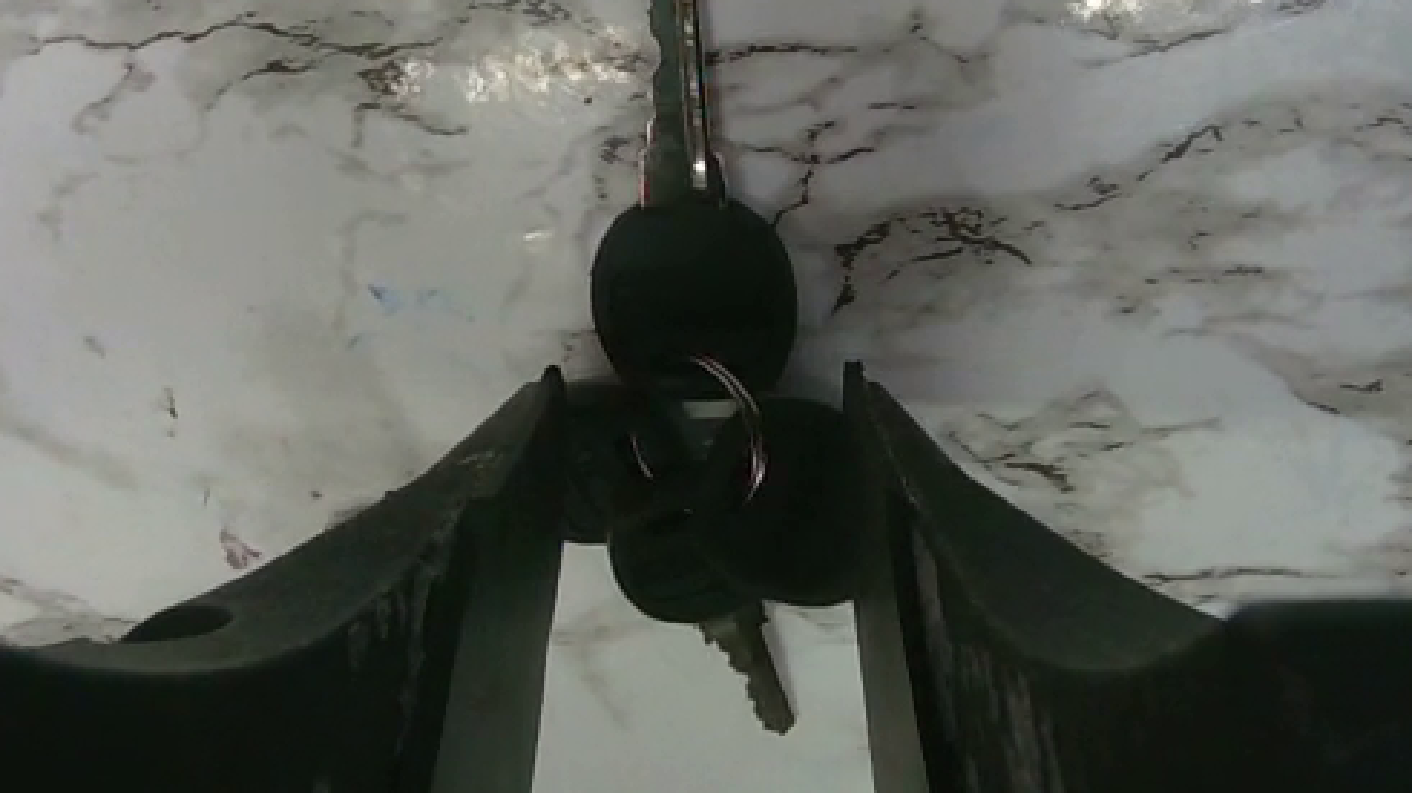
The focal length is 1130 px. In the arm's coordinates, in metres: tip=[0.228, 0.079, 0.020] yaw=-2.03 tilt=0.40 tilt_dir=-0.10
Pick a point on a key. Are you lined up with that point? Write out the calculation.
Key: pixel (694, 277)
Where the gripper would land: (706, 401)
Error right in the image ≈ -0.001 m
Error up in the image ≈ 0.018 m
Image right, in the arm's axes = (cos(yaw), sin(yaw)) = (cos(-2.03), sin(-2.03)) = (-0.443, -0.896)
Image up, in the arm's axes = (-sin(yaw), cos(yaw)) = (0.896, -0.443)
Move = error right × image right + error up × image up = -0.001 × (-0.443, -0.896) + 0.018 × (0.896, -0.443) = (0.017, -0.007) m
New position = tip + move = (0.228, 0.079) + (0.017, -0.007) = (0.245, 0.072) m
Distance to move = √(0.017² + (-0.007)²) = 0.018 m
Lined up (within 0.02 m)? 0.018 < 0.02, so yes
